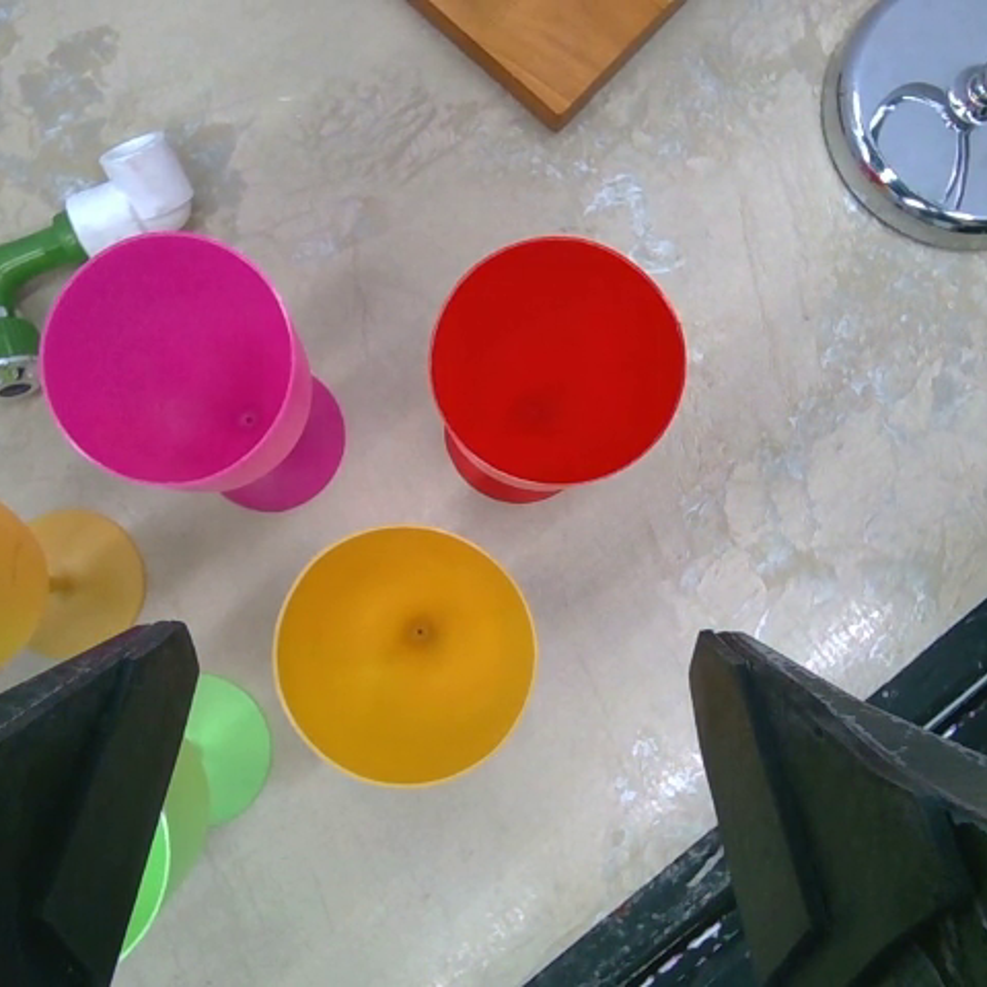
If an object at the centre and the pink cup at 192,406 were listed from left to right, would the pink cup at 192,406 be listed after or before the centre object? Before.
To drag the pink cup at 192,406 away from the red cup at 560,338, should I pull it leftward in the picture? Yes.
